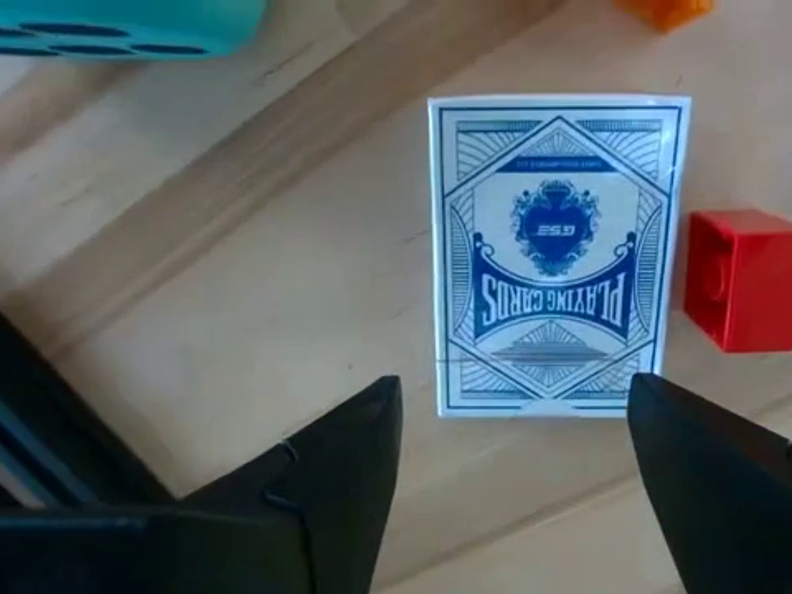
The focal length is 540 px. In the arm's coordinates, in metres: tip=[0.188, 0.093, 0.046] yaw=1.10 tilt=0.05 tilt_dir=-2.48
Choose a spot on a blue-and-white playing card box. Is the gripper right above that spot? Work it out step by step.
Blue-and-white playing card box: at (558, 256)
Where the gripper would land: (514, 320)
Gap right in the picture ~ 0.011 m
Gap up in the picture ~ 0.018 m
Picture right, in the arm's axes = (cos(yaw), sin(yaw)) = (cos(1.10), sin(1.10)) = (0.454, 0.891)
Picture up, in the arm's axes = (-sin(yaw), cos(yaw)) = (-0.891, 0.454)
Move = gap right * picture right + gap up * picture up = 0.011 * (0.454, 0.891) + 0.018 * (-0.891, 0.454) = (-0.011, 0.018) m
New position = tip + move = (0.188, 0.093) + (-0.011, 0.018) = (0.177, 0.111) m
Length of the move = sqrt((-0.011)**2 + 0.018**2) = 0.021 m
Lined up (within 0.02 m)? 0.021 >= 0.02, so no
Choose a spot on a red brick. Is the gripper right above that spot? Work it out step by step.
Red brick: at (751, 282)
Where the gripper would land: (514, 320)
Gap right in the picture ~ 0.058 m
Gap up in the picture ~ 0.014 m
Picture right, in the arm's axes = (cos(yaw), sin(yaw)) = (cos(1.10), sin(1.10)) = (0.454, 0.891)
Picture up, in the arm's axes = (-sin(yaw), cos(yaw)) = (-0.891, 0.454)
Move = gap right * picture right + gap up * picture up = 0.058 * (0.454, 0.891) + 0.014 * (-0.891, 0.454) = (0.014, 0.058) m
New position = tip + move = (0.188, 0.093) + (0.014, 0.058) = (0.202, 0.151) m
Length of the move = sqrt(0.014**2 + 0.058**2) = 0.060 m
Lined up (within 0.02 m)? 0.060 >= 0.02, so no
